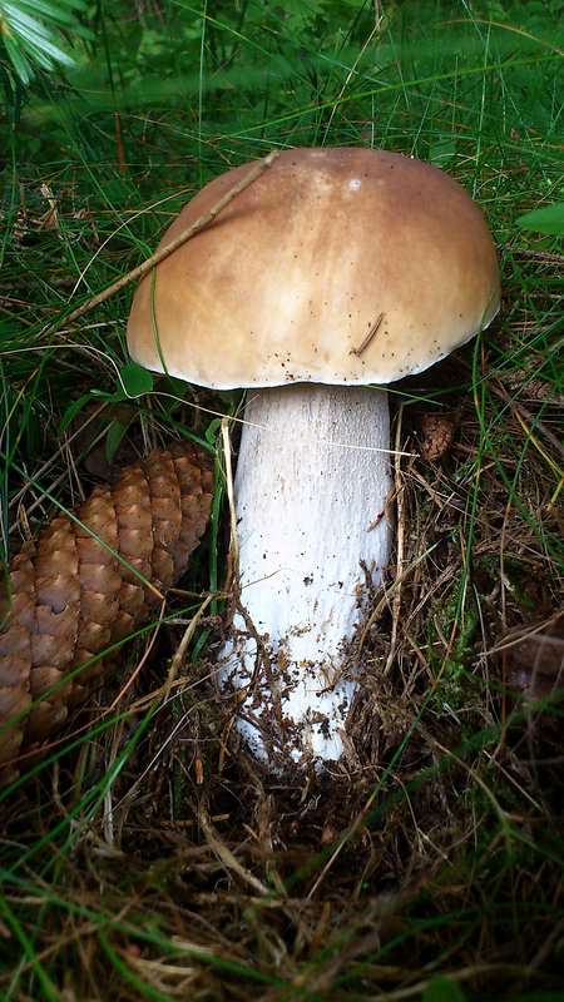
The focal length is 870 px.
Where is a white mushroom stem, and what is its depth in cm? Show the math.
Pixel: (305, 560)
Edges: (278, 763), (323, 387)
Size in pixels = √((323 − 278)² + (763 − 387)²) = 379 px
Physical size ≈ 10.3 cm
Depth = focal length × physical size / size in pixels = 870 × 10.3 / 379 = 23.6 cm
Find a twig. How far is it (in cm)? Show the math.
Pixel: (169, 246)
Edges: (44, 336), (280, 150)
Size in pixels = √((280 − 44)² + (336 − 150)²) = 300 px
Physical size ≈ 7.4 cm
Depth = focal length × physical size / size in pixels = 870 × 7.4 / 300 = 21.5 cm
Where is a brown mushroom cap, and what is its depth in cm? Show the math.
Pixel: (318, 276)
Edges: (130, 316), (491, 241)
Size in pixels = √((491 − 130)² + (316 − 241)²) = 369 px
Physical size ≈ 8.6 cm
Depth = focal length × physical size / size in pixels = 870 × 8.6 / 369 = 20.3 cm
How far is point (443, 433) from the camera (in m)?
0.260
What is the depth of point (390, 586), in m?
0.250
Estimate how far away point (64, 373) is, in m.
0.266
